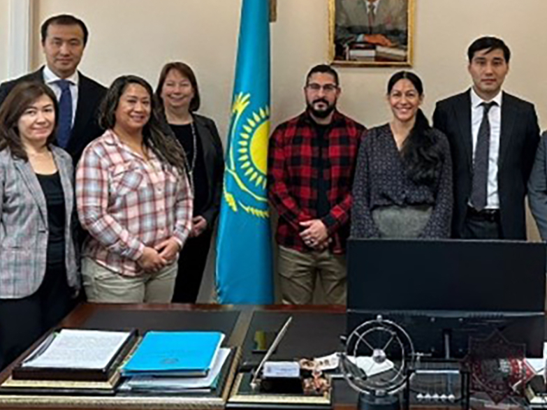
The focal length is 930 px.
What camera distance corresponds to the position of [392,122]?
12.0 ft

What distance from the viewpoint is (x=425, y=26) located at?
13.9 feet

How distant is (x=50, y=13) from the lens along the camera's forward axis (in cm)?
427

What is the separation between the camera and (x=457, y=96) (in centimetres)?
378

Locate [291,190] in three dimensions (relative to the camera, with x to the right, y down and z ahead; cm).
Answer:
(8, -6, 390)

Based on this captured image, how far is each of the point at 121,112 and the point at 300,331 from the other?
120 centimetres

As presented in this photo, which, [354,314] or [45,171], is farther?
[45,171]

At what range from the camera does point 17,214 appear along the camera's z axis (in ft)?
9.56

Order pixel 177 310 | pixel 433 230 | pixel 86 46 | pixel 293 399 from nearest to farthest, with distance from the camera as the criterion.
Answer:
pixel 293 399 < pixel 177 310 < pixel 433 230 < pixel 86 46

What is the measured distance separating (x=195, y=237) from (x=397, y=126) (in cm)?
95

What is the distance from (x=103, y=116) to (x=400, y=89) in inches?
44.6

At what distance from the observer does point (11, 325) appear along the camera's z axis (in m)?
2.91

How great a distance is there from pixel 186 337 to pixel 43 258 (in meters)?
0.87

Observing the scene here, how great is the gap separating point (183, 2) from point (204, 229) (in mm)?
1096

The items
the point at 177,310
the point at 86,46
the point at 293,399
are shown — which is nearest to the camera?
the point at 293,399

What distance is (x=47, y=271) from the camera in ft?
9.72

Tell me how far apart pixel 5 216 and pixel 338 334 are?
117 cm

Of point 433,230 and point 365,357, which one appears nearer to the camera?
point 365,357

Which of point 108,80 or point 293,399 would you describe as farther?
point 108,80

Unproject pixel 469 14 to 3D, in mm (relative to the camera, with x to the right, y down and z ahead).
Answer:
(890, -865, 4226)

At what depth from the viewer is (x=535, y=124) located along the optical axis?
372 centimetres

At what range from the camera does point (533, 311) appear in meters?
1.99

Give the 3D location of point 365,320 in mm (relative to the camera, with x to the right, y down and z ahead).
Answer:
(194, 245, 1998)
